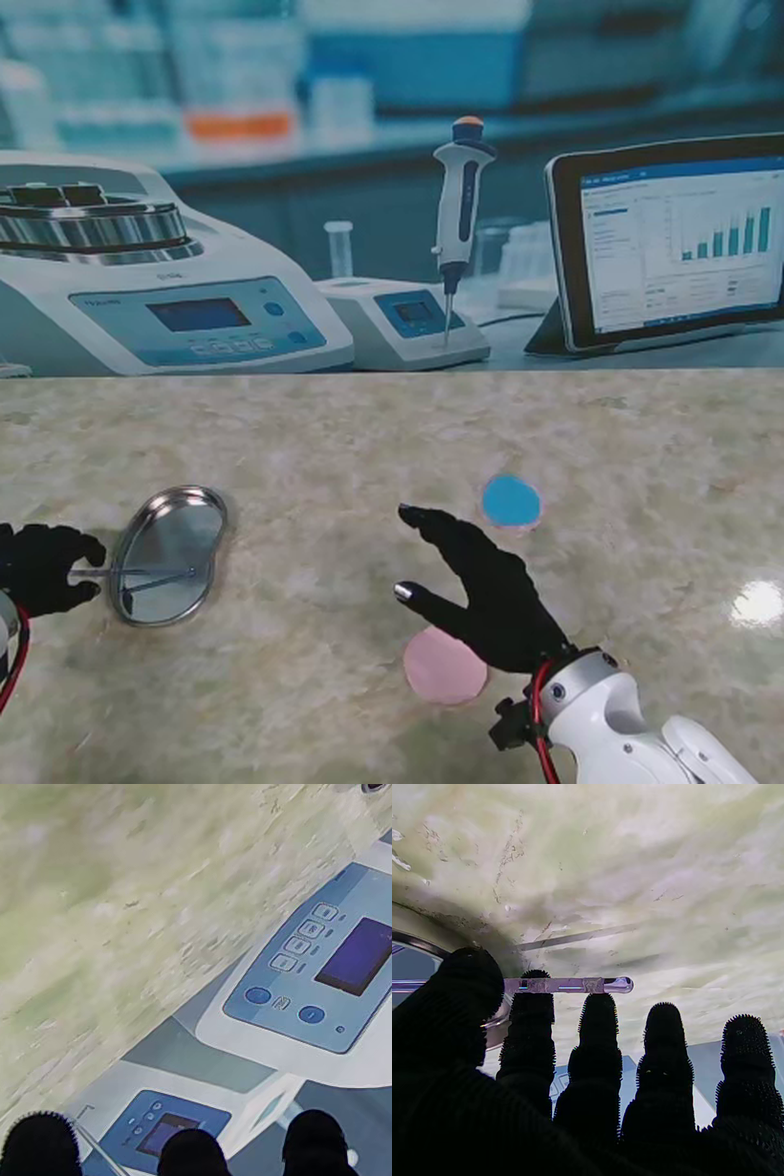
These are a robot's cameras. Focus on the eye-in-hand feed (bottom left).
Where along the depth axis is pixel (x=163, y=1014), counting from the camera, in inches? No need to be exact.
~23 inches
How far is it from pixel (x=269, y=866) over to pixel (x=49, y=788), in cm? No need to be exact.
~28 centimetres
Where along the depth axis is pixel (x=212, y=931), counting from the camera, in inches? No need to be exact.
~19 inches
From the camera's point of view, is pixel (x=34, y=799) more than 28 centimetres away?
No
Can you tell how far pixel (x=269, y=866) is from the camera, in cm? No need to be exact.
~46 centimetres
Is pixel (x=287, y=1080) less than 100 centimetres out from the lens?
Yes
